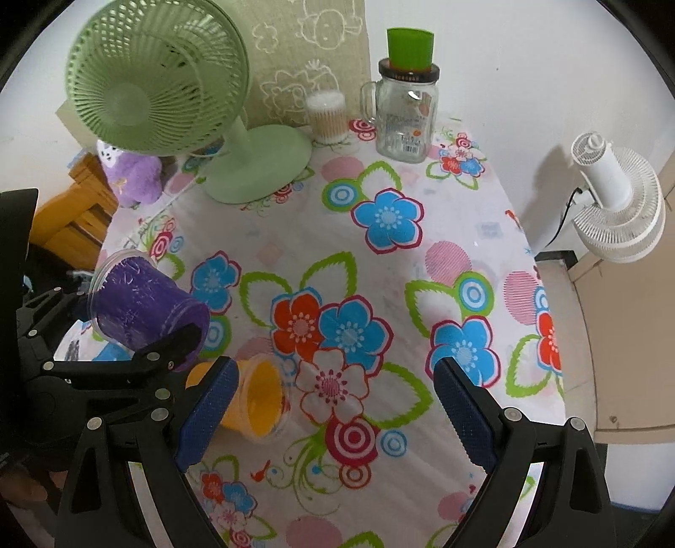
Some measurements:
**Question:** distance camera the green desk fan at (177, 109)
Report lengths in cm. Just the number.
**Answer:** 15.3

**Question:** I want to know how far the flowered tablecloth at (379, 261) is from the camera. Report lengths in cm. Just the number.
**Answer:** 27.2

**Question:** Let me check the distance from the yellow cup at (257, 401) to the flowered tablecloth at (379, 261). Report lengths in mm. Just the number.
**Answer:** 184

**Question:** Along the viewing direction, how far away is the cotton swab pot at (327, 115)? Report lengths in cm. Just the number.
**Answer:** 30.9

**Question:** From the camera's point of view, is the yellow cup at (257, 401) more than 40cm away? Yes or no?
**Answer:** No

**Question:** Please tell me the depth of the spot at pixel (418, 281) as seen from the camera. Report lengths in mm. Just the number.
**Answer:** 258

